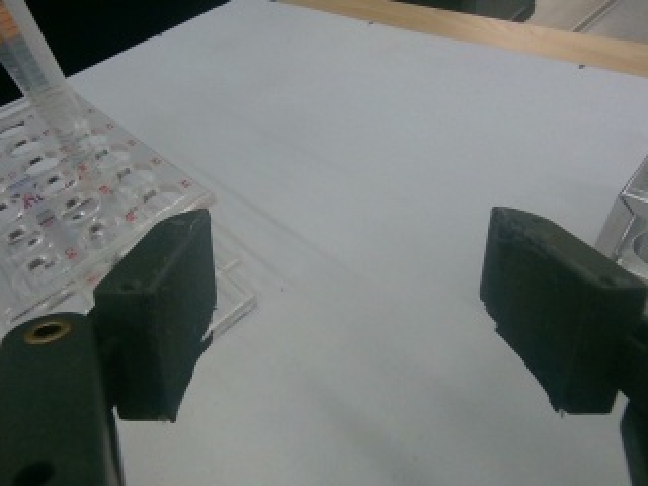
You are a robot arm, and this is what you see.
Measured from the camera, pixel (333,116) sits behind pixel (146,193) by 6.0 inches.
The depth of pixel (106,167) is 7.5 inches.
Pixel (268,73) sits 15.1 inches from the camera.
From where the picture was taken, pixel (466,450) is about 6.3 inches away.
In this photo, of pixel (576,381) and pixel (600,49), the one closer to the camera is pixel (576,381).
